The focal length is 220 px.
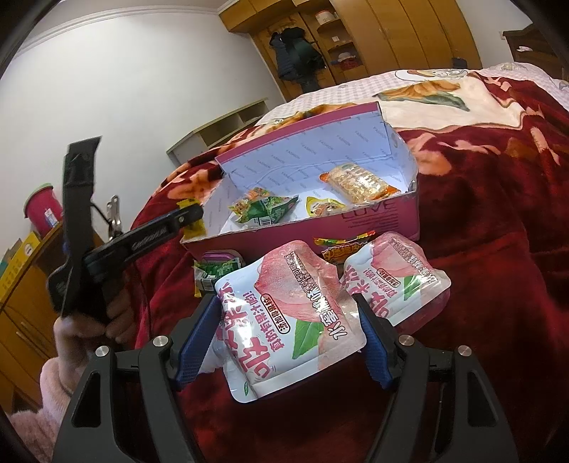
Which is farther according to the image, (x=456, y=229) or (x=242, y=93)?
(x=242, y=93)

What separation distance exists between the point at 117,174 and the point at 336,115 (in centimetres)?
155.2

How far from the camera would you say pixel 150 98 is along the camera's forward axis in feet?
4.192

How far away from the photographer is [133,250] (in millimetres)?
124

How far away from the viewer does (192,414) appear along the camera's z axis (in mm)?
132

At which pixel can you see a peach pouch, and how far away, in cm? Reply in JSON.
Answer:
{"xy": [284, 320], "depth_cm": 9.5}

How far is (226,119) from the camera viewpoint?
1.621 meters

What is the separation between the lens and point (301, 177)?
340 mm

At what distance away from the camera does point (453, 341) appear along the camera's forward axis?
0.311ft

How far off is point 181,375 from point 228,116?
1903 mm

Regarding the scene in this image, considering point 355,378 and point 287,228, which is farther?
point 287,228

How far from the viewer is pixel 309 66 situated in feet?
7.985

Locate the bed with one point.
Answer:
(498, 285)

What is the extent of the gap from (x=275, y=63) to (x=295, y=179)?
11.634ft

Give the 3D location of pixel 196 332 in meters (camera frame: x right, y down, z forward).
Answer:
(-0.037, 0.038, 0.079)

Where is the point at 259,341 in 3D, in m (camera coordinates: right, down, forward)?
(-0.012, 0.046, 0.091)

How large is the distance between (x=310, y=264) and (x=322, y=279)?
0.011m

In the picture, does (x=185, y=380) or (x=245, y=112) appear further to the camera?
(x=245, y=112)

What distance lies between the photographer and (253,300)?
10.6 cm
